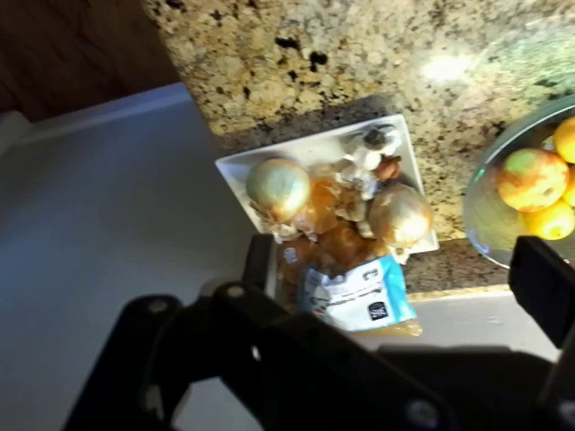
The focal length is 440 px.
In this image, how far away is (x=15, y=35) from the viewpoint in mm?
1698

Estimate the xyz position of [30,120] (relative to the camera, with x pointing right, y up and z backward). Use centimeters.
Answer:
(-109.6, 40.9, -194.9)

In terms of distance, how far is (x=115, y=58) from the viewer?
1.688 meters

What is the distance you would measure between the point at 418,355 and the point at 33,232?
4.449ft

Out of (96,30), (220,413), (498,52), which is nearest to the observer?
(498,52)

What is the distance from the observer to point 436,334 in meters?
0.649

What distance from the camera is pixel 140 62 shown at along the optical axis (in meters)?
1.680

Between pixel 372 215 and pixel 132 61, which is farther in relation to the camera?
pixel 132 61

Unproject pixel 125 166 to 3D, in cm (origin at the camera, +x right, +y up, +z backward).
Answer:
(-47.7, 14.6, -133.1)

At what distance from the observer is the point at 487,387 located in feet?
0.275

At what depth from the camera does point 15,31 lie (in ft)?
5.544

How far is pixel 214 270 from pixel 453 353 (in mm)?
830

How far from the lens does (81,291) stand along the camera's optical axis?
0.999 meters

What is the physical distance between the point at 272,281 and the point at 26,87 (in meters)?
2.069

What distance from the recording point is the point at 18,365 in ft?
2.993

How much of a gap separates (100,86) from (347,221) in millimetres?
1472

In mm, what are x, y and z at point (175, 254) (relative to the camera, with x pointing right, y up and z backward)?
(-244, -86, -975)

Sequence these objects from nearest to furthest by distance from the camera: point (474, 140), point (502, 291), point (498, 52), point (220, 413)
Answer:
point (498, 52), point (474, 140), point (502, 291), point (220, 413)

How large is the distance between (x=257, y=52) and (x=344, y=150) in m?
0.169

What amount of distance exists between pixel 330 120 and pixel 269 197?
13.3 centimetres

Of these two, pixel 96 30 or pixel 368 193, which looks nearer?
pixel 368 193

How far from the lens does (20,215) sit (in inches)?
52.73
